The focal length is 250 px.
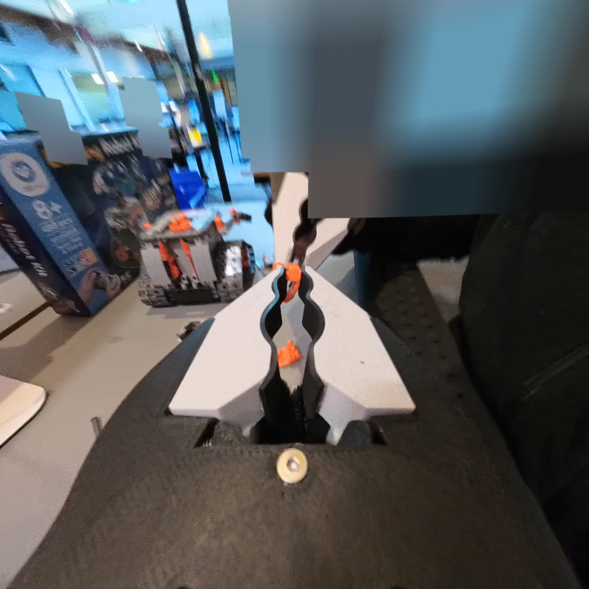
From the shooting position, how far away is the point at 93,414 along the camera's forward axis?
24.9 cm

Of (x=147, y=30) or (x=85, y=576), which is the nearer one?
(x=85, y=576)

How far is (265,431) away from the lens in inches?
8.22

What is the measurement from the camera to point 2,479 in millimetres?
208

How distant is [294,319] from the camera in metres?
0.34

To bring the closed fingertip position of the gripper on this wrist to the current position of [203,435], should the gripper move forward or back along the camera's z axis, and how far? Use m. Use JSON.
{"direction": "back", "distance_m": 0.093}

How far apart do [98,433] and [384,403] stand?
28.1cm

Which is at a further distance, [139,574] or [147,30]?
[147,30]

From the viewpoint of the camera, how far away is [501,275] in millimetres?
217

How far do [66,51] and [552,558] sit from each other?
8.39 m

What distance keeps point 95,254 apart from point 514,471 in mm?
531

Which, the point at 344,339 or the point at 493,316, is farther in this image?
the point at 493,316

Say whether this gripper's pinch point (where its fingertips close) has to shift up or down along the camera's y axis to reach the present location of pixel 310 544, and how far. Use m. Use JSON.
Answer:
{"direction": "down", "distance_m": 0.056}

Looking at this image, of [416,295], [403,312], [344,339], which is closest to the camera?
[344,339]

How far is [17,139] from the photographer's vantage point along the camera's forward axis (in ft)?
0.91

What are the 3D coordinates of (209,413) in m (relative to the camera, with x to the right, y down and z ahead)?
(-0.022, 0.030, 0.063)

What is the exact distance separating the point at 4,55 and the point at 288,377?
8168mm

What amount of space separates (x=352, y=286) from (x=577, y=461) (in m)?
0.28

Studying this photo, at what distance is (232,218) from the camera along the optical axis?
380mm

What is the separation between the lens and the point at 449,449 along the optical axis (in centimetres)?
5.5

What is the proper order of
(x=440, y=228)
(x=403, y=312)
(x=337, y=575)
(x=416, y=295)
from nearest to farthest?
(x=337, y=575)
(x=403, y=312)
(x=416, y=295)
(x=440, y=228)

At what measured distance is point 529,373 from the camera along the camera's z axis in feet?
0.57

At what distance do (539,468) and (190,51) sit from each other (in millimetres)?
1814

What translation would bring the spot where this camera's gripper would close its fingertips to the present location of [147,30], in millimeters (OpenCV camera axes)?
(-2902, -5197, 4733)

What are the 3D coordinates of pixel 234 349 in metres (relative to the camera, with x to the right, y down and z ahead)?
(-0.020, 0.018, 0.080)

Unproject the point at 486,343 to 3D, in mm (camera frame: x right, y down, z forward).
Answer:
(171, 43, 220)

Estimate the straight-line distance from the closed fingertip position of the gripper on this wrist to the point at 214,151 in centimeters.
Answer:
163.9
